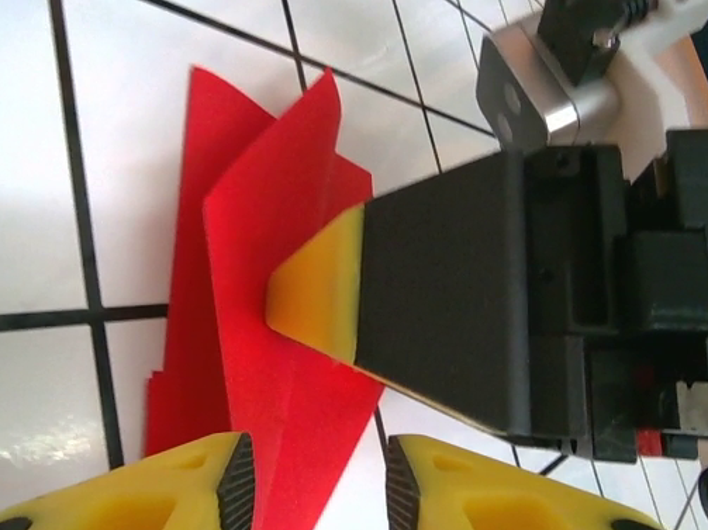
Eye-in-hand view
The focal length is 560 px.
Quick one: depth of pixel 190,156? Measure in centimetres.
Answer:
16.4
In this picture, how far from the camera is pixel 539,52? Measure in centimetres.
Answer:
16.2
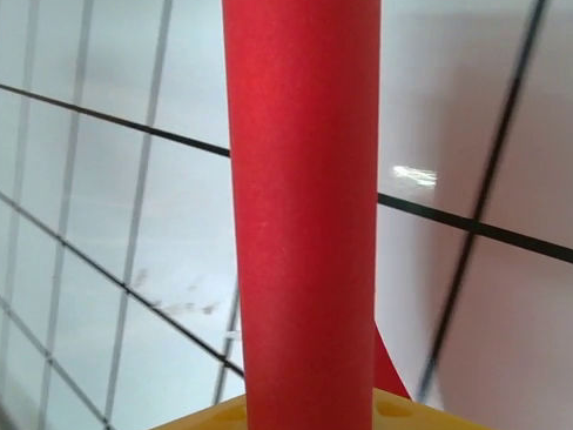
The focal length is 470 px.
Quick one: depth of pixel 208,417? Measure in centimetres.
Answer:
7.4
In this picture, how far from the camera is pixel 153,138? Measure in centimetres.
Answer:
27.5
